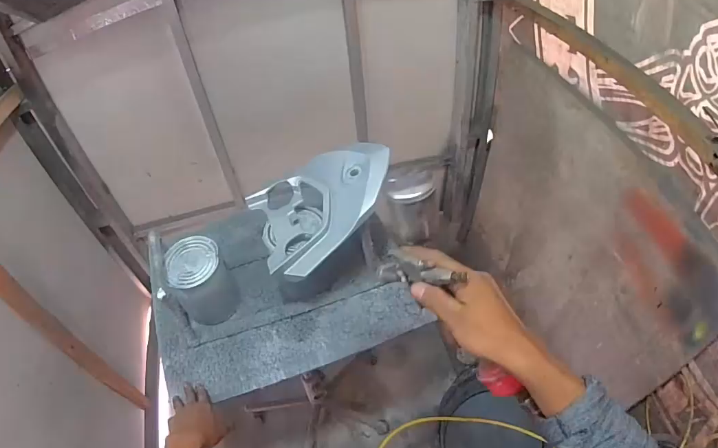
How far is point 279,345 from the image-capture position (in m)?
0.70

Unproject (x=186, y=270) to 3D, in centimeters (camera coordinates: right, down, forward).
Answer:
(-28.9, 7.8, 66.8)

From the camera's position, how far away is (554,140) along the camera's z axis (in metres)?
1.09

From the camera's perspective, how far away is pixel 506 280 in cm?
150.1

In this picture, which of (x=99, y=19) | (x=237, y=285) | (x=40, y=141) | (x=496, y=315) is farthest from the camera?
(x=40, y=141)

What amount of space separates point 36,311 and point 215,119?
0.80m

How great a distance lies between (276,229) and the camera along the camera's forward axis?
693mm

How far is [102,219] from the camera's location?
1.32 m

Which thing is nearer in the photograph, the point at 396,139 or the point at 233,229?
the point at 233,229

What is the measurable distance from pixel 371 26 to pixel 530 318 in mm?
1114

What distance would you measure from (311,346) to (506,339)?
42.0cm

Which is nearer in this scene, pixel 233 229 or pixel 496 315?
pixel 496 315

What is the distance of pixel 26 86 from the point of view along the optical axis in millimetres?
939

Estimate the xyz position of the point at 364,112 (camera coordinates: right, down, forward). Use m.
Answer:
(0.023, -0.384, 1.425)

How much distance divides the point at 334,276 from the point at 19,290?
2.645 feet

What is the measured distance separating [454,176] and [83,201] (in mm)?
1441

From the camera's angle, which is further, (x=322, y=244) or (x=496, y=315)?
(x=322, y=244)

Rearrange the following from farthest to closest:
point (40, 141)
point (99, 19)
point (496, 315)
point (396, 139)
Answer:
point (396, 139)
point (40, 141)
point (99, 19)
point (496, 315)

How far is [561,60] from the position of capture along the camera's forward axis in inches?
38.90

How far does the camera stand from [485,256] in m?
1.60

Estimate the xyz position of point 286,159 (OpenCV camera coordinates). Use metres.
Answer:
(-0.249, -0.226, 1.445)

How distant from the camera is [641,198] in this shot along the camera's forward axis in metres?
0.81

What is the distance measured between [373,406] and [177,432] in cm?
103.5
